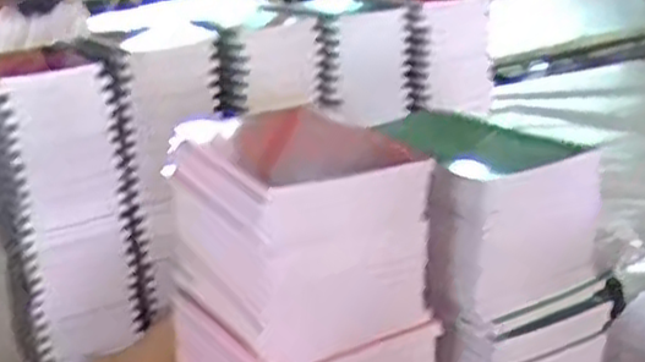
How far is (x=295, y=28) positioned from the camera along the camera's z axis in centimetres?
76.7

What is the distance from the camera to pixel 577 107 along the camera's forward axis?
1.419 m

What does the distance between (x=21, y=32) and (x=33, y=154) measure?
594mm

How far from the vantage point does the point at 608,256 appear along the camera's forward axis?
77.6cm

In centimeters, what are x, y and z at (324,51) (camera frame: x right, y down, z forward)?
(0.2, -11.8, 78.8)

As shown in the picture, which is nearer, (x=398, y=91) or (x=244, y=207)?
(x=244, y=207)

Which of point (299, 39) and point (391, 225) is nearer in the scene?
point (391, 225)

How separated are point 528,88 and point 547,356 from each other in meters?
1.082

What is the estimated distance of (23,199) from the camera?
2.200ft

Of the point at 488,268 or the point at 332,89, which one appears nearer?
the point at 488,268

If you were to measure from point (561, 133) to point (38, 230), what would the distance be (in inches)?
34.27

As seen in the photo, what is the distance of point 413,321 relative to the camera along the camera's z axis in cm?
40.7

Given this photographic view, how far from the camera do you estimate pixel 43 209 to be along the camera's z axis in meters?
0.674

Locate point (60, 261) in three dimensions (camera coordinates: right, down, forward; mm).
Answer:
(-211, 65, 693)

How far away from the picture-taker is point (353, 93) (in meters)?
0.812

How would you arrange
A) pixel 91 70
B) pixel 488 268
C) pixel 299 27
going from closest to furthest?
pixel 488 268, pixel 91 70, pixel 299 27

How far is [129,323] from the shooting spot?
0.745 metres

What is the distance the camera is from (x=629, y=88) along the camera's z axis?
1.488m

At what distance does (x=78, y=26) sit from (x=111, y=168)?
1.994ft

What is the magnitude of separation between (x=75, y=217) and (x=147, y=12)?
204.2 centimetres

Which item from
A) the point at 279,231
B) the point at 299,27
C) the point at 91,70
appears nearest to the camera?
the point at 279,231

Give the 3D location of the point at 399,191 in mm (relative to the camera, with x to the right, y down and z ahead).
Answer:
(34, 5, 376)
